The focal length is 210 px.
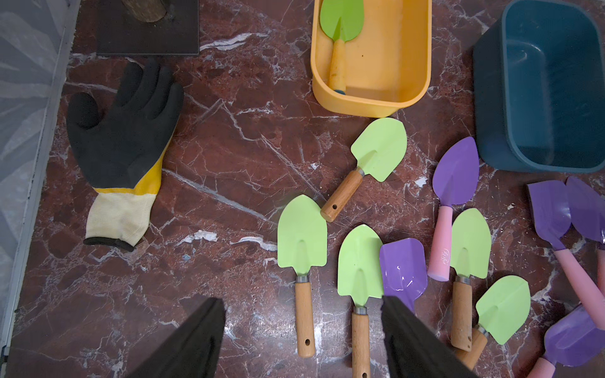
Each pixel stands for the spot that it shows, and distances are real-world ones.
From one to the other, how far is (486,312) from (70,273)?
23.27 inches

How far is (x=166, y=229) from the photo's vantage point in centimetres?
29.6

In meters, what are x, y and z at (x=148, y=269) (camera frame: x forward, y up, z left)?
(0.288, -0.104, 0.207)

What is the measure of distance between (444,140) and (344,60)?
0.20 metres

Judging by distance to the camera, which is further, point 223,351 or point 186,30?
point 186,30

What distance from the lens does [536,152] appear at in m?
0.36

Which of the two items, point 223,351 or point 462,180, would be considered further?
point 462,180

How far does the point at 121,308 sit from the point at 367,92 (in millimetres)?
458

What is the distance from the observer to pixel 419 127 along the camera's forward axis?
1.143ft

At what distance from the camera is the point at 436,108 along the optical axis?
0.35 meters

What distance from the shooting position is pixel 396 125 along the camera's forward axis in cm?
33.8

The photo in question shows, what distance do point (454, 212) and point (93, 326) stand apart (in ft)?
1.76

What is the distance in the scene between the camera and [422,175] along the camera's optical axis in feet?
1.12

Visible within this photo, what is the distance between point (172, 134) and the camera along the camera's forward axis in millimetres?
310

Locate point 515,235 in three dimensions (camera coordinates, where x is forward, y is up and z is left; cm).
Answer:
(34.5, -7.2, -35.0)

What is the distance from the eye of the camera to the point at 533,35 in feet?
1.19

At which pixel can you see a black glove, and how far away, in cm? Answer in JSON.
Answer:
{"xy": [121, 140], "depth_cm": 26.8}
